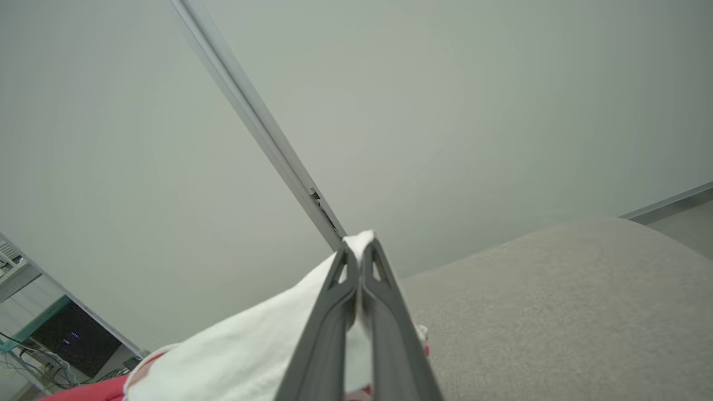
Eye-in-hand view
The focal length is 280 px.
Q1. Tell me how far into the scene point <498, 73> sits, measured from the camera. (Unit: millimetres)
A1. 451 mm

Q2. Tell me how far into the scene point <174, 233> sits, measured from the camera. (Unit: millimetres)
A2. 636 mm

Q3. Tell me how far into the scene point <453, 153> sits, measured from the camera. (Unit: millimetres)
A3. 503 mm

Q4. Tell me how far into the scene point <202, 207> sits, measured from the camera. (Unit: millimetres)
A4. 601 mm

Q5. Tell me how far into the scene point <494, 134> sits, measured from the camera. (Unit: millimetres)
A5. 484 mm

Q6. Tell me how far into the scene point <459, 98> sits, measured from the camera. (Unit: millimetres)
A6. 464 mm

